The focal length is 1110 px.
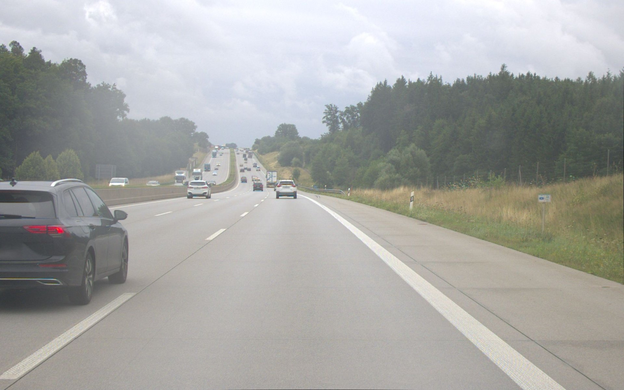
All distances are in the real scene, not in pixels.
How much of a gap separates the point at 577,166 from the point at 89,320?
127ft

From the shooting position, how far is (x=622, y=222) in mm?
31555

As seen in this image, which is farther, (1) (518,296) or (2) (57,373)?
(1) (518,296)

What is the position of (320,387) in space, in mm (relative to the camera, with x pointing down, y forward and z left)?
(1434, 8162, -81)

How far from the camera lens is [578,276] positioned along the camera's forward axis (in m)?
17.5

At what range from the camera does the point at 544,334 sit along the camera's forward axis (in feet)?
36.4

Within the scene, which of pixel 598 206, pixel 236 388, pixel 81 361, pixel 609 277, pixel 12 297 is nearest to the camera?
pixel 236 388

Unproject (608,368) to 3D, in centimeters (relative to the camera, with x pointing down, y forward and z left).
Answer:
(141, 895, -240)

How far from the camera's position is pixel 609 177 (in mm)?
42462

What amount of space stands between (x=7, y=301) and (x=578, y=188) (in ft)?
119

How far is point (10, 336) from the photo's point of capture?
10595 millimetres

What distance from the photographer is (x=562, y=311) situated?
42.4 ft

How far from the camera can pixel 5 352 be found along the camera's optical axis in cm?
957

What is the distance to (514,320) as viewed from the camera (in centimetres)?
1209

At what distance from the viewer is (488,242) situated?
86.6ft

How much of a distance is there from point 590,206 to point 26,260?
28919 millimetres

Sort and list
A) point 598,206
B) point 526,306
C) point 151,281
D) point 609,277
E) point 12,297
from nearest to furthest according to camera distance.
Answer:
point 12,297 → point 526,306 → point 151,281 → point 609,277 → point 598,206

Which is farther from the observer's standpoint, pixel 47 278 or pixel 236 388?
pixel 47 278

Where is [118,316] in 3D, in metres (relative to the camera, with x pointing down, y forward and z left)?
(1.35, 12.05, 2.07)

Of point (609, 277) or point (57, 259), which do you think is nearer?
point (57, 259)

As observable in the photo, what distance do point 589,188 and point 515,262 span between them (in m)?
21.3

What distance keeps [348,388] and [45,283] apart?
3.79 meters

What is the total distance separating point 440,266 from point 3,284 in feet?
34.9
